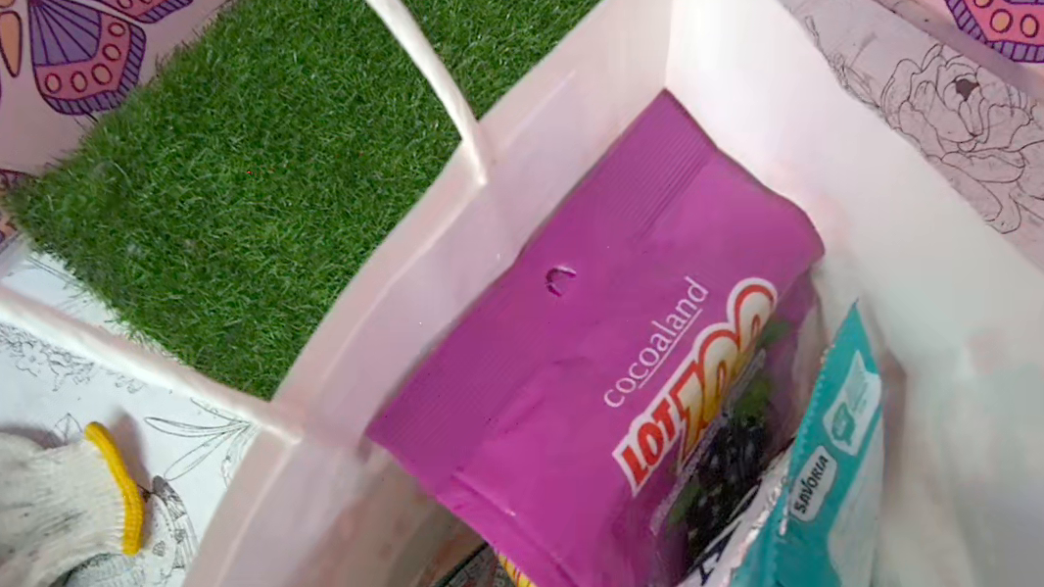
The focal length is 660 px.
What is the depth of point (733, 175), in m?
0.192
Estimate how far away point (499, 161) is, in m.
0.148
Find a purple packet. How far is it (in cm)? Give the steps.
Position in the image: (551, 421)
Edge pixels: (491, 544), (792, 204)
Size in the image = sqrt((792 - 491)**2 + (544 - 204)**2) = 454 px
Real size ~ 12.1 cm
Depth = focal length * real size / size in the image = 660 * 12.1 / 454 = 17.6 cm
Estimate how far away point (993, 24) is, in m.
0.455
